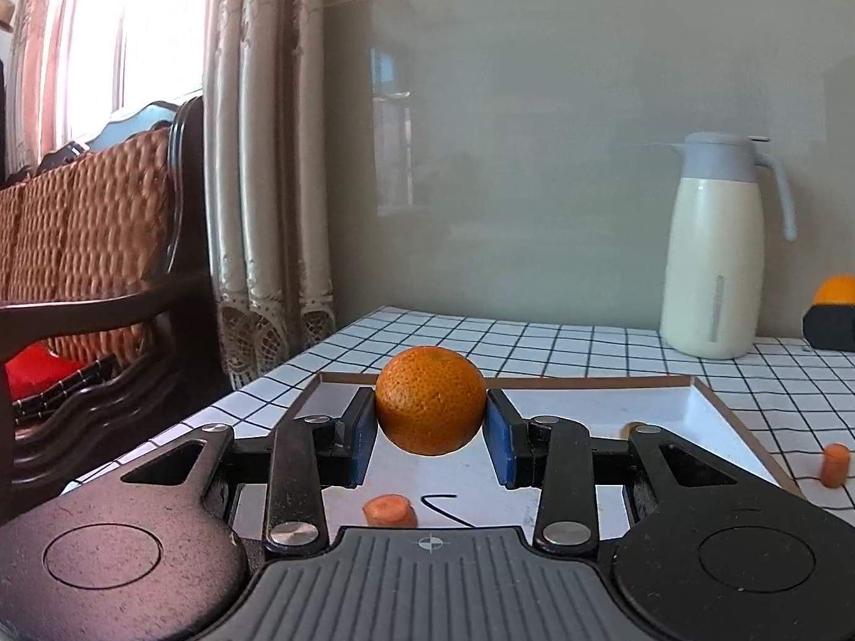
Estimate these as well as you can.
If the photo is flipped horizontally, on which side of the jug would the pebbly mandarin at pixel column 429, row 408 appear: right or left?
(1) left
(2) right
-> (2) right
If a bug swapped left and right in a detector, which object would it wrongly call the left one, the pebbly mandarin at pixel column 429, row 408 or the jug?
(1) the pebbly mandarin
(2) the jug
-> (2) the jug
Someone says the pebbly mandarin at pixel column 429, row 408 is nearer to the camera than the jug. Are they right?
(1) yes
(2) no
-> (1) yes
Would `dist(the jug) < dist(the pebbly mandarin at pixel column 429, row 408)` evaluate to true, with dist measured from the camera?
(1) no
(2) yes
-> (1) no
